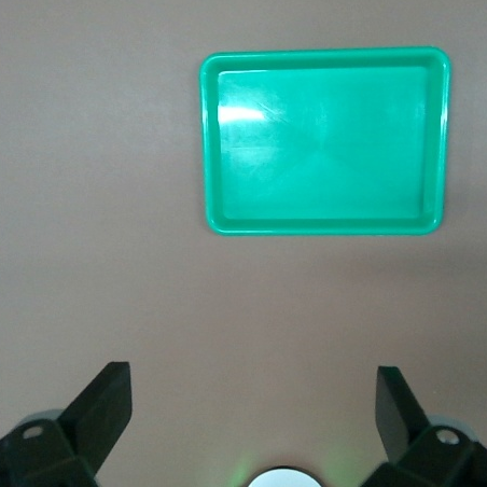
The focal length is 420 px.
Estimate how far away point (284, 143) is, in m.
0.606
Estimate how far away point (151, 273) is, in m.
0.656
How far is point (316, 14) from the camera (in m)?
0.569
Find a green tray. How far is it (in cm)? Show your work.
Pixel: (325, 141)
Opposite edges: (204, 141), (445, 141)
Apparent span = 445 - 204 = 241 px
True span ≈ 33.5 cm
Depth = focal length * true span / apparent span = 420 * 33.5 / 241 = 58.4 cm
